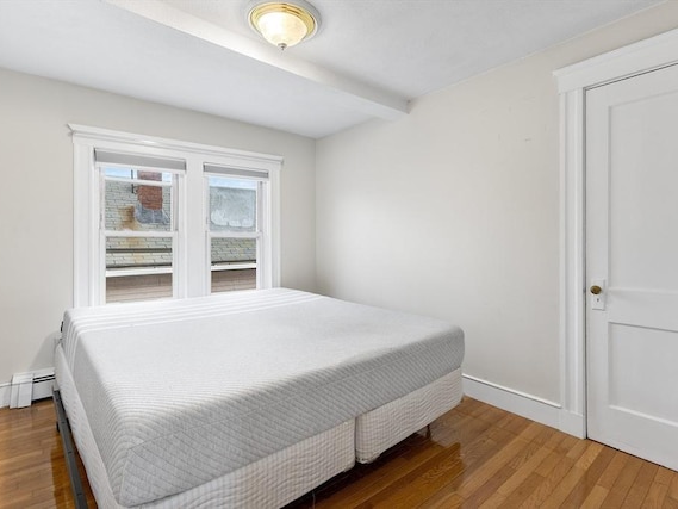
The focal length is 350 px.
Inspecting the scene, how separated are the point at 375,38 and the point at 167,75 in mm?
1595

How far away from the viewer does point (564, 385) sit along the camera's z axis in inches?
89.9

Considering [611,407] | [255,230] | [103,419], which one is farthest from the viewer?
[255,230]

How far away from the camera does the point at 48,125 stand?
2719 mm

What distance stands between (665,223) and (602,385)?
39.7 inches

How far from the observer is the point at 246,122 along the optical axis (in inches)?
147

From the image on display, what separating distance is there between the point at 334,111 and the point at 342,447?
116 inches

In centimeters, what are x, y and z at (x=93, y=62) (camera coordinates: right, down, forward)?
(-175, -136, 247)

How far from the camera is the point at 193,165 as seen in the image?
343 cm

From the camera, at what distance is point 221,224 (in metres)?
3.73

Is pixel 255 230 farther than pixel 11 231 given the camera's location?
Yes

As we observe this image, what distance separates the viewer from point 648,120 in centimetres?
197

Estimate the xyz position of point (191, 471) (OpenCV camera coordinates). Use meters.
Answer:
(-0.48, 0.71, 1.14)

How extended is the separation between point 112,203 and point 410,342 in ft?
9.51

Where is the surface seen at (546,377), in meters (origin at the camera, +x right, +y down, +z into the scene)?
(1.40, 0.83, 2.39)

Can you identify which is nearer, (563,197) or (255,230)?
(563,197)

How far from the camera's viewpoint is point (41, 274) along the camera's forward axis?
2.71 meters

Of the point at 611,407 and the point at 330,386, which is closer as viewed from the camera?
the point at 330,386

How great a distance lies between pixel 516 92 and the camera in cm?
251

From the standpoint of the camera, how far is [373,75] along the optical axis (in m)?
2.77

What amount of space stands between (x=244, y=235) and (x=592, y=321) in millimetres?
3185

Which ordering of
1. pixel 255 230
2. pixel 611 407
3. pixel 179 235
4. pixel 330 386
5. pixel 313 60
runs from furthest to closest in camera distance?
pixel 255 230, pixel 179 235, pixel 313 60, pixel 611 407, pixel 330 386

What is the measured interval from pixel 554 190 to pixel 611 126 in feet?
1.47
